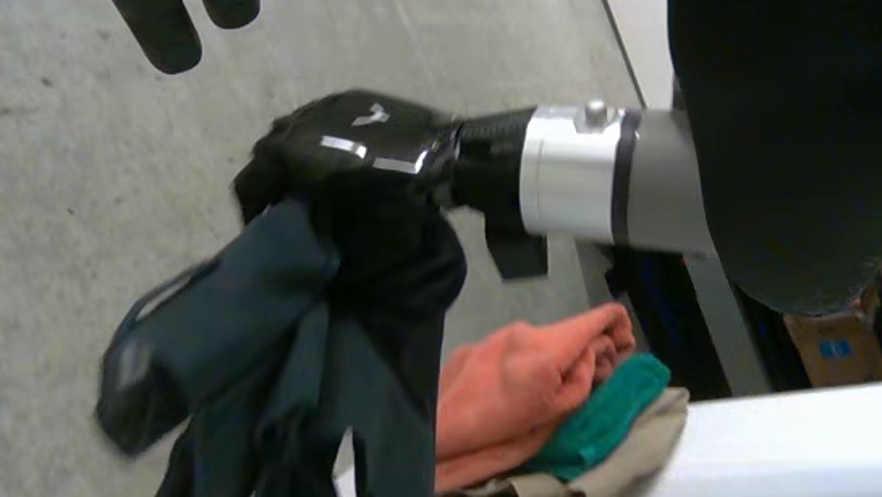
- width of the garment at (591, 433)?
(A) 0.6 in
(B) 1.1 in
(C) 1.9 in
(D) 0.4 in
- (C)
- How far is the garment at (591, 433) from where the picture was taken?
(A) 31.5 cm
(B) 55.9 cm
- (B)
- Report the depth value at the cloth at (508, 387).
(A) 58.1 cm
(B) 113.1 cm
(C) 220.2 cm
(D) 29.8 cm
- (A)
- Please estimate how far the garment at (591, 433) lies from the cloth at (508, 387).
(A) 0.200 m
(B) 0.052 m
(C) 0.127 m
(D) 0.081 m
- (D)
